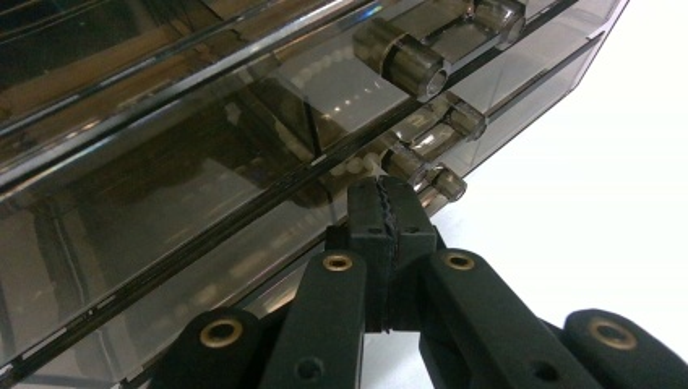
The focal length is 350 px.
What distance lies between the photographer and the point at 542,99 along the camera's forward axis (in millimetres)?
158

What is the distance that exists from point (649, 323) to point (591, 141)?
0.271 feet

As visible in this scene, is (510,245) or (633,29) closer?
(510,245)

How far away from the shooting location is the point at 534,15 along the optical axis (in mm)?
97

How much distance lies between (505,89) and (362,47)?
2.76 inches

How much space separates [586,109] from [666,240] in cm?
7.2

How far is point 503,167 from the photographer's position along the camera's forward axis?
0.529ft

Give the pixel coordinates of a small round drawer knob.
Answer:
(427, 172)

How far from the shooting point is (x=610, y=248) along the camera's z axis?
0.138 meters

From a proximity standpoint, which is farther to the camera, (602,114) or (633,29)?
(633,29)

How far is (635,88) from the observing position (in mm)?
181

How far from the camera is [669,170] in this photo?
154 mm

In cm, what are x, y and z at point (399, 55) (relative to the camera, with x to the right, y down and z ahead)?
(1.1, -2.8, 7.1)

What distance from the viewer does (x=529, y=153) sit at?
0.539ft

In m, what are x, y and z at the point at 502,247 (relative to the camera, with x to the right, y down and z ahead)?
(0.064, 0.021, 0.142)

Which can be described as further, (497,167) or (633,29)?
(633,29)

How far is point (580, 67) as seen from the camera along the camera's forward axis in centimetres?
16.4

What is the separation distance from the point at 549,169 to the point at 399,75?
12.2 centimetres
